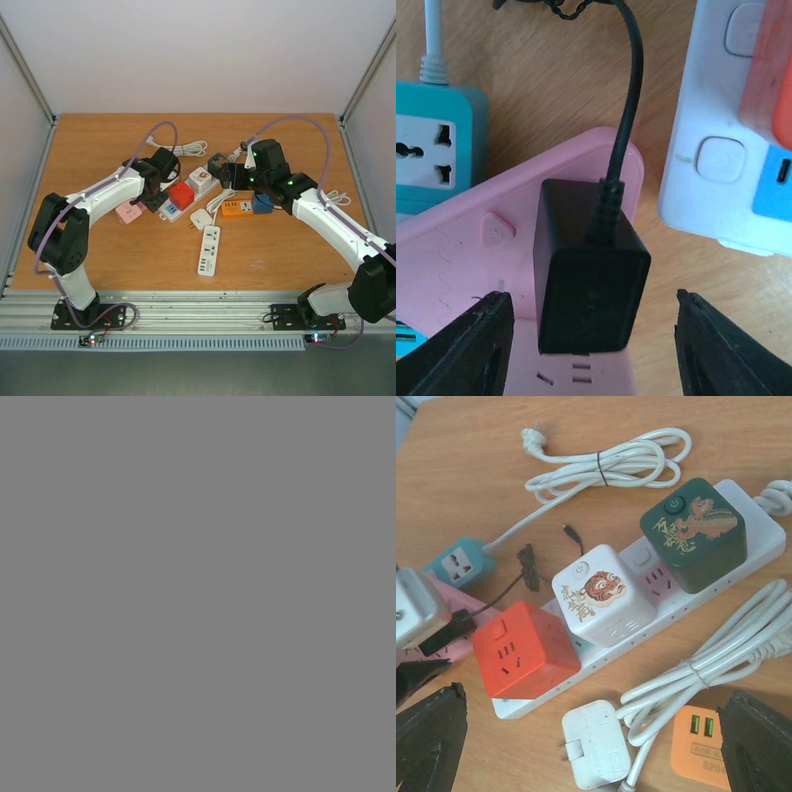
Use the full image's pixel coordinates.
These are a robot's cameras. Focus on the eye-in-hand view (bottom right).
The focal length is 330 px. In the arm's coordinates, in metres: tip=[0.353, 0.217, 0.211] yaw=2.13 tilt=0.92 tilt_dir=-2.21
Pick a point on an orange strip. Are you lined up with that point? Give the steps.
Orange strip: pixel (701, 747)
Spot straight below the gripper: (694, 715)
Offset right in the image ~ 0.002 m
Offset up in the image ~ -0.021 m
Image right, in the arm's axes = (cos(yaw), sin(yaw)) = (cos(2.13), sin(2.13)) = (-0.531, 0.848)
Image up, in the arm's axes = (-sin(yaw), cos(yaw)) = (-0.848, -0.531)
Move = offset right * image right + offset up * image up = 0.002 * (-0.531, 0.848) + (-0.021) * (-0.848, -0.531) = (0.017, 0.013) m
Target = tip + move = (0.353, 0.217) + (0.017, 0.013) = (0.370, 0.230) m
Distance to move = sqrt(0.017**2 + 0.013**2) = 0.021 m
Lined up (within 0.02 m)? 0.021 >= 0.02, so no
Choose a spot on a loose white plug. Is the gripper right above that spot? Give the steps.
Loose white plug: pixel (596, 748)
Spot straight below the gripper: (694, 715)
Offset right in the image ~ -0.086 m
Offset up in the image ~ -0.025 m
Image right, in the arm's axes = (cos(yaw), sin(yaw)) = (cos(2.13), sin(2.13)) = (-0.531, 0.848)
Image up, in the arm's axes = (-sin(yaw), cos(yaw)) = (-0.848, -0.531)
Move = offset right * image right + offset up * image up = -0.086 * (-0.531, 0.848) + (-0.025) * (-0.848, -0.531) = (0.067, -0.060) m
Target = tip + move = (0.353, 0.217) + (0.067, -0.060) = (0.420, 0.157) m
Distance to move = sqrt(0.067**2 + (-0.060)**2) = 0.090 m
Lined up (within 0.02 m)? 0.090 >= 0.02, so no
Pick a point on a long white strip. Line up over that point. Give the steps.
Long white strip: pixel (763, 532)
Spot straight below the gripper: (694, 715)
Offset right in the image ~ 0.069 m
Offset up in the image ~ 0.134 m
Image right, in the arm's axes = (cos(yaw), sin(yaw)) = (cos(2.13), sin(2.13)) = (-0.531, 0.848)
Image up, in the arm's axes = (-sin(yaw), cos(yaw)) = (-0.848, -0.531)
Move = offset right * image right + offset up * image up = 0.069 * (-0.531, 0.848) + 0.134 * (-0.848, -0.531) = (-0.150, -0.013) m
Target = tip + move = (0.353, 0.217) + (-0.150, -0.013) = (0.203, 0.204) m
Distance to move = sqrt((-0.150)**2 + (-0.013)**2) = 0.151 m
Lined up before the move (within 0.02 m)? 0.151 >= 0.02, so no
